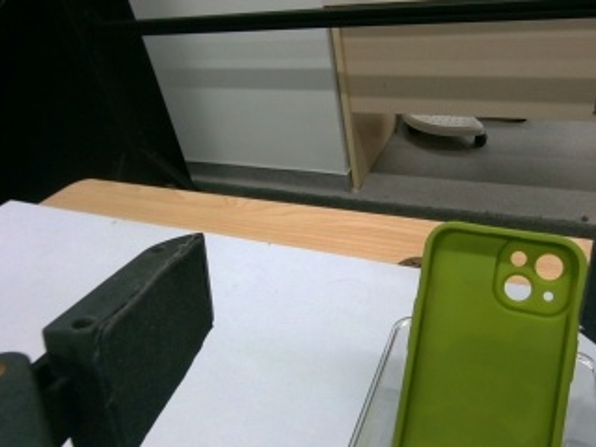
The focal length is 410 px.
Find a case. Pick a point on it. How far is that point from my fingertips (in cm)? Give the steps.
Where the fingertips would meet: pixel (390, 246), depth: about 11.2 cm
Case: pixel (492, 364), depth: about 19.8 cm
Ahead = object depth - fingertip depth = 19.8 - 11.2 = 8.6 cm
Right of the fingertips: about 5.7 cm
Down from the fingertips: about 6.3 cm
Total distance = sqrt(ahead^2 + right^2 + down^2) = sqrt(8.6^2 + 5.7^2 + 6.3^2) = 12.1 cm
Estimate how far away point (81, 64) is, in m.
1.299
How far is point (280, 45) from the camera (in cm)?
136.5
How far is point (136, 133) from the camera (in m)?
1.454
